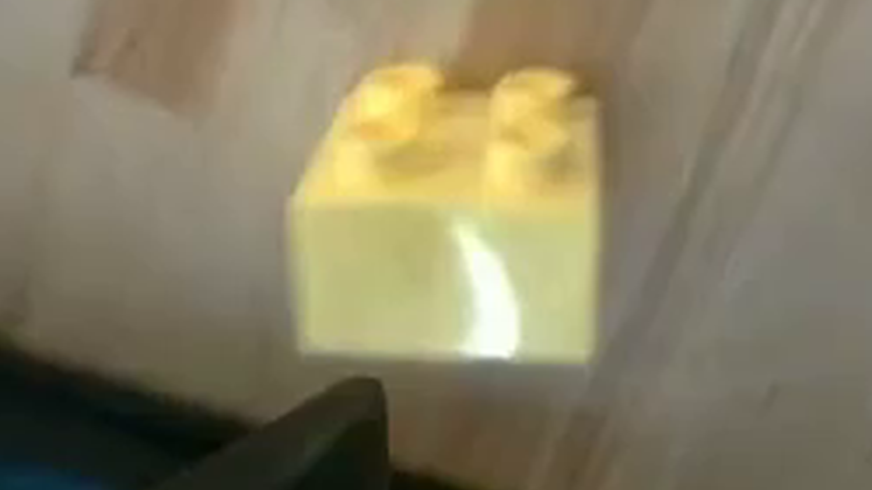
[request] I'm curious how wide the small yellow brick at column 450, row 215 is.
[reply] The real width of the small yellow brick at column 450, row 215 is roughly 3.3 centimetres.
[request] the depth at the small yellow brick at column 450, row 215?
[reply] The small yellow brick at column 450, row 215 is at a depth of 12.0 centimetres.
